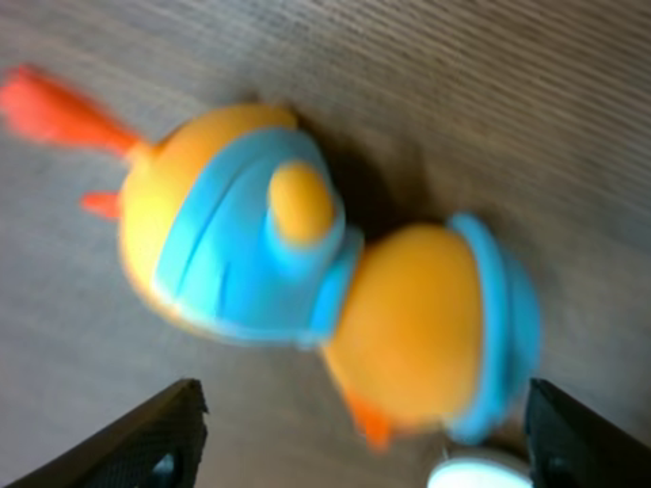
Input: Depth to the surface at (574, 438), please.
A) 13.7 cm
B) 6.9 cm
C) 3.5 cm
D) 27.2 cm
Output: B
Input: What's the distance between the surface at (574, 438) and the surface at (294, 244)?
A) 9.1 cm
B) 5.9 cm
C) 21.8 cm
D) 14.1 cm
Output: B
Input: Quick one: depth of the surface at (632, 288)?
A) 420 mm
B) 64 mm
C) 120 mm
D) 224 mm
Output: C
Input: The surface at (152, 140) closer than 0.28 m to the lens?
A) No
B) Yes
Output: B
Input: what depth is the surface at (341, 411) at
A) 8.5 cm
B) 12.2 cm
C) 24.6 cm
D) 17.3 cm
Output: D
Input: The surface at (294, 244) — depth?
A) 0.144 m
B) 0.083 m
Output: B
